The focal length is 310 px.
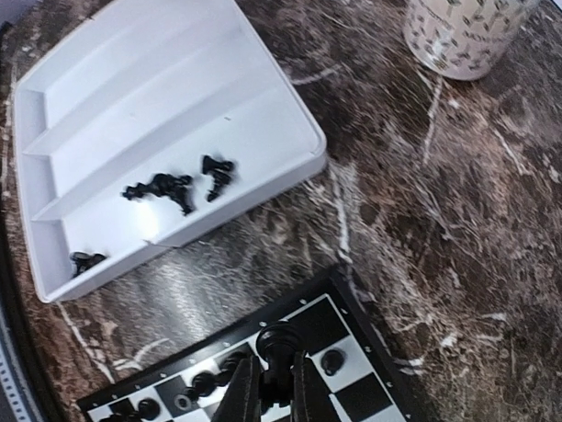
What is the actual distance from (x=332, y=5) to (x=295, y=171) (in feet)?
0.593

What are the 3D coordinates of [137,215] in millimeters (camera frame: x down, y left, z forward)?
(4, 121, 248)

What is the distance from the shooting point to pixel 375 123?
0.229 m

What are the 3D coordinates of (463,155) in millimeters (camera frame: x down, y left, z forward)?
(-42, -141, 214)

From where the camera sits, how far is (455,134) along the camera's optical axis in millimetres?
217

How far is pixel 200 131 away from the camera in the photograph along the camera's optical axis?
9.79 inches

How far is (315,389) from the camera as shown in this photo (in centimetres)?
7.2

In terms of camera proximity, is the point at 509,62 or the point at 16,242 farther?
the point at 16,242

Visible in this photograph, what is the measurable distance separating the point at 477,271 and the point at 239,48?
27.1 cm

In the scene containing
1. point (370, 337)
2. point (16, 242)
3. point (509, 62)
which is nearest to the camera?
point (370, 337)

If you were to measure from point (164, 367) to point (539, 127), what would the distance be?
369mm

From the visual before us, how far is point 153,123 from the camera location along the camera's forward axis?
0.853ft

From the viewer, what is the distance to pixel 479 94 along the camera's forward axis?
21.7cm

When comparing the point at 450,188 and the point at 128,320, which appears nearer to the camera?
the point at 450,188

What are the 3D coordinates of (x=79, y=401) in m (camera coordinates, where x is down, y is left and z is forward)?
(0.185, 0.194, 0.223)

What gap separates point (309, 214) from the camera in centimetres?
22.8

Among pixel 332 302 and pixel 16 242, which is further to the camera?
pixel 16 242

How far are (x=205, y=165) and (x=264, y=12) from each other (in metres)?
0.165

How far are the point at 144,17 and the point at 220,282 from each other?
299mm

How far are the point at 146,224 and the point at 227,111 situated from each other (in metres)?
0.115

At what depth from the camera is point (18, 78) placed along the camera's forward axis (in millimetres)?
330

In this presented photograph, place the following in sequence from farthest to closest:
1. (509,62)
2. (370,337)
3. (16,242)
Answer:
(16,242) → (509,62) → (370,337)

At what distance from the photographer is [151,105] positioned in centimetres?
26.4
